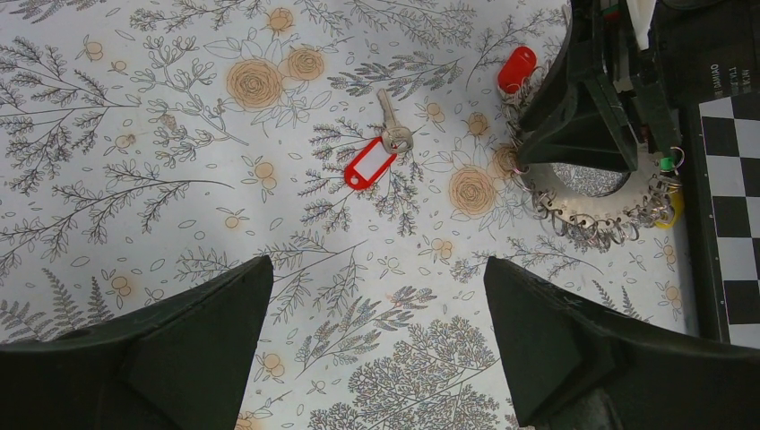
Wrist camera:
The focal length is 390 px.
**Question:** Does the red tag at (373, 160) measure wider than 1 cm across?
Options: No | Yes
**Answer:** Yes

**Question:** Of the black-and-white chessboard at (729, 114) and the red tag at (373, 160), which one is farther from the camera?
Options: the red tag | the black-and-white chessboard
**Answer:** the black-and-white chessboard

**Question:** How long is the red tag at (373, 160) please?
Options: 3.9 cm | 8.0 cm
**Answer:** 3.9 cm

